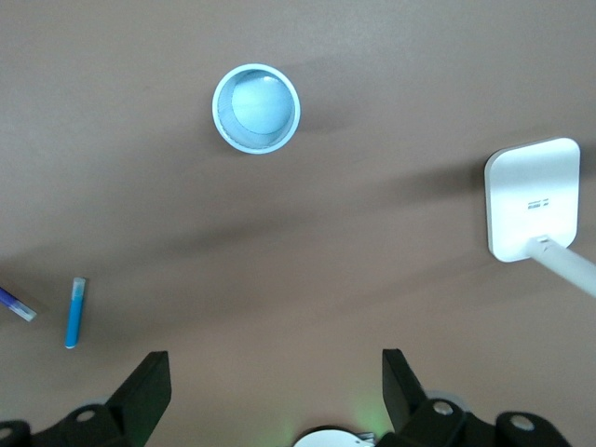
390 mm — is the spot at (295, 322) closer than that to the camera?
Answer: Nope
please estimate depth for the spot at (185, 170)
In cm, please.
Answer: 49 cm
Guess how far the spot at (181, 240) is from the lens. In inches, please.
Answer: 21 in
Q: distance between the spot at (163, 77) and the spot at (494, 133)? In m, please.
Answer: 0.43 m
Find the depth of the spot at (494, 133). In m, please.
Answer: 0.47 m
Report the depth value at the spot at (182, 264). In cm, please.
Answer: 54 cm
